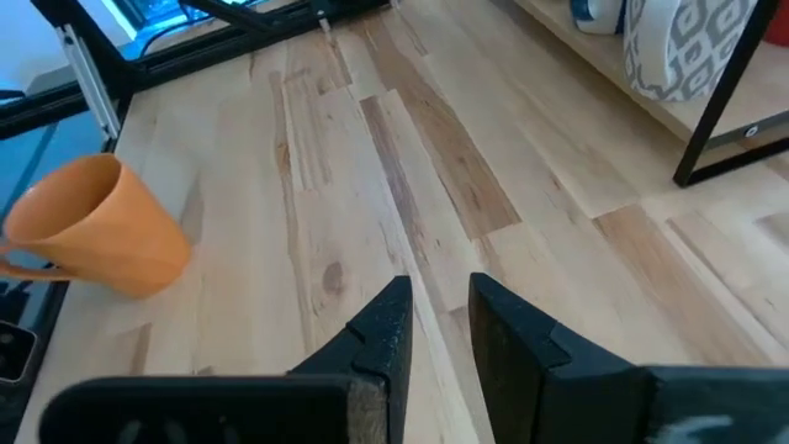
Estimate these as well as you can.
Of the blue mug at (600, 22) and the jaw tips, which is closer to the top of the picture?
The blue mug at (600, 22)
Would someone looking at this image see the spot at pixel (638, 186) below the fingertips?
No
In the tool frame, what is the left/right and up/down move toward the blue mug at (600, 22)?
Right 158 millimeters, then up 96 millimeters
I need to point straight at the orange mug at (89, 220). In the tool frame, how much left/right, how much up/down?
Left 224 millimeters, then down 37 millimeters
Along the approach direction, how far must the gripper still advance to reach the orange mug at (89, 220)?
157 millimeters
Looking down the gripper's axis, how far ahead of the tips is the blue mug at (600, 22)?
280 millimeters
